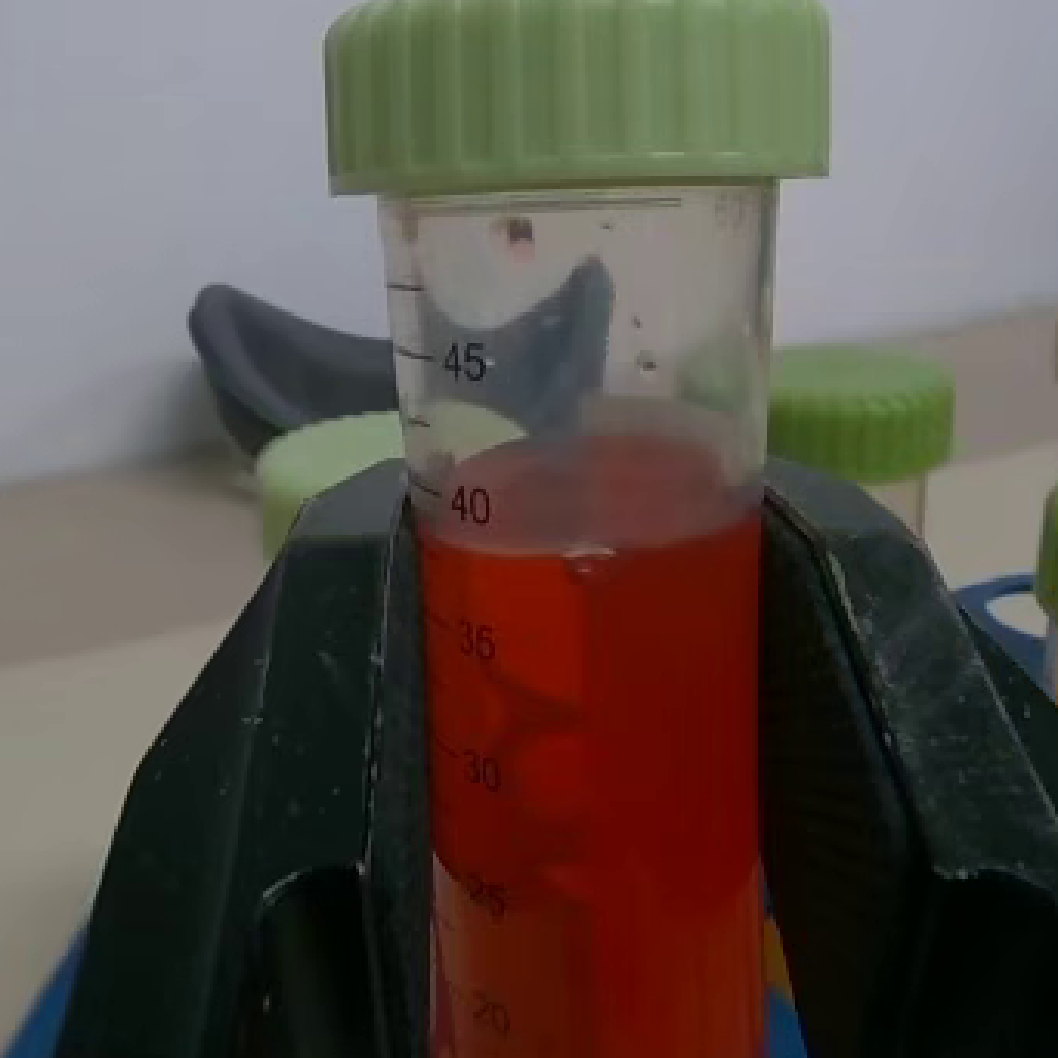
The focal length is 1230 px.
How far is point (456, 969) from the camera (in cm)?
8.9
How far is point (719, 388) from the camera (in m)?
0.08
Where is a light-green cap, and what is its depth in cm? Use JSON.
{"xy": [580, 75], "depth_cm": 6.7}
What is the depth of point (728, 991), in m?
0.09
